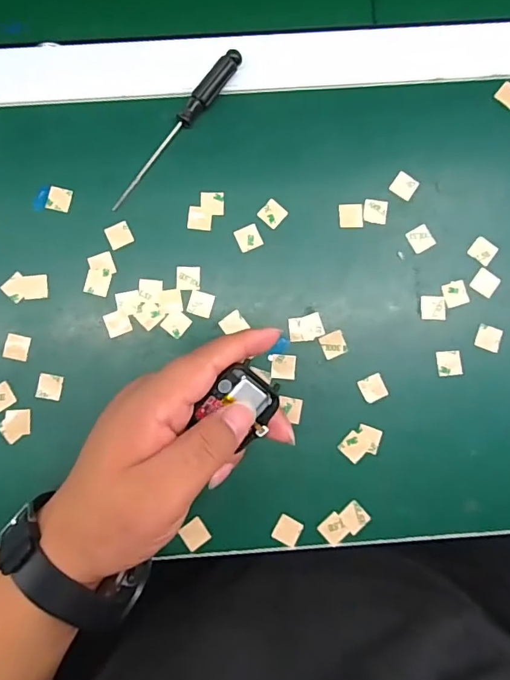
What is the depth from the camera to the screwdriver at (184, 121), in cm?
32.0
